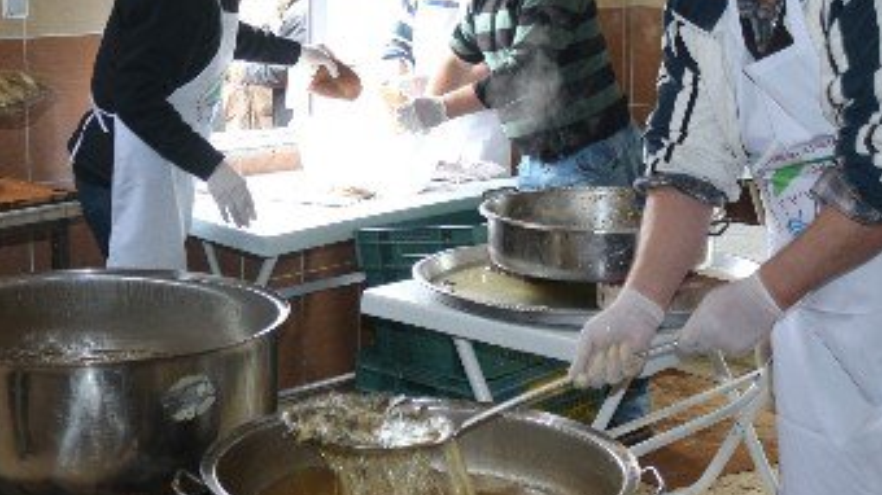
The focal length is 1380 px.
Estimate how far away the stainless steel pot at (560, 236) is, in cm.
284.8
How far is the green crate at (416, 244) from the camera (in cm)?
395.3
